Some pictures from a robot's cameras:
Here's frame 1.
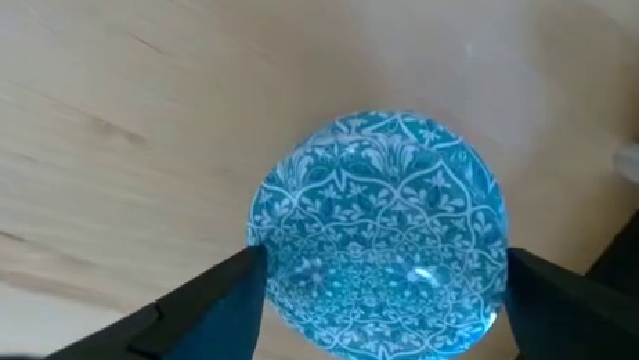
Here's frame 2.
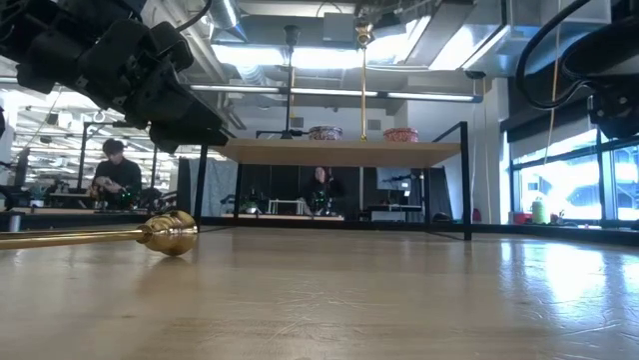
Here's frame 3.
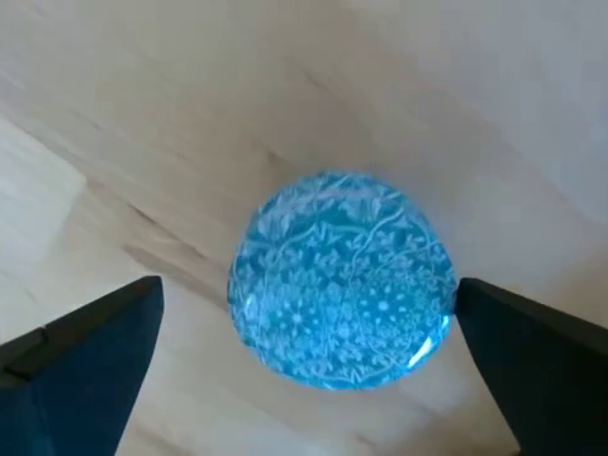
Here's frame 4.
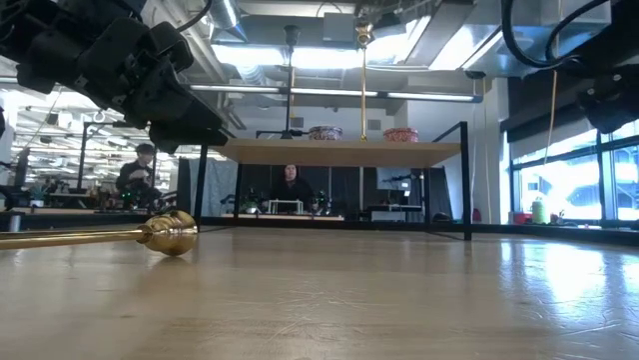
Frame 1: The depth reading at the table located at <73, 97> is 12.7 cm.
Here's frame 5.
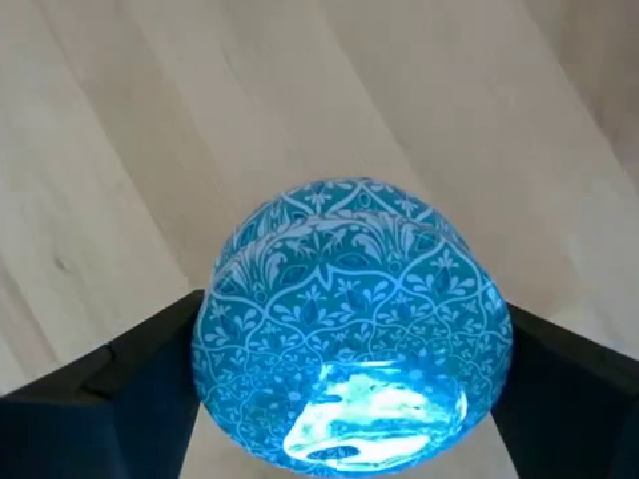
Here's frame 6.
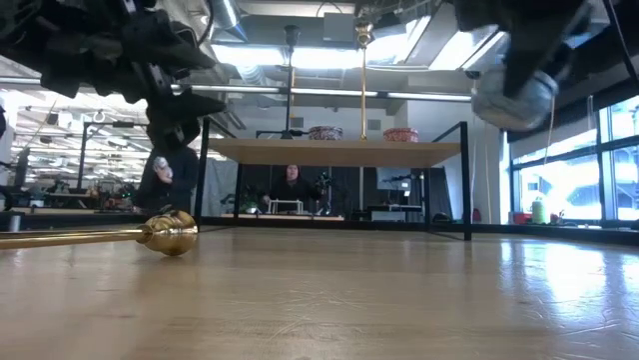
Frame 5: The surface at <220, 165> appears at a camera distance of 24.3 cm.
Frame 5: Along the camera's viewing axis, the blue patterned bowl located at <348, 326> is 7.2 cm out.
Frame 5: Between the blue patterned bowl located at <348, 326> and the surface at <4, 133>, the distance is 27.5 cm.
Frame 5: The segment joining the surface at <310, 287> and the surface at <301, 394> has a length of 2.0 cm.
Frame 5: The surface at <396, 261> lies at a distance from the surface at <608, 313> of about 21.5 cm.
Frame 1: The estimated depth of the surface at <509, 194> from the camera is 14.4 cm.
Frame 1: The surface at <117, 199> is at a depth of 13.9 cm.
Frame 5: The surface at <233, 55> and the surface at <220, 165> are 6.3 cm apart.
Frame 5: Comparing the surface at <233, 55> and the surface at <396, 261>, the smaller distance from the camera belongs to the surface at <396, 261>.
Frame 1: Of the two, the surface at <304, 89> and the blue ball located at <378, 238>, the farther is the surface at <304, 89>.
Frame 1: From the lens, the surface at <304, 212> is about 9.8 cm away.
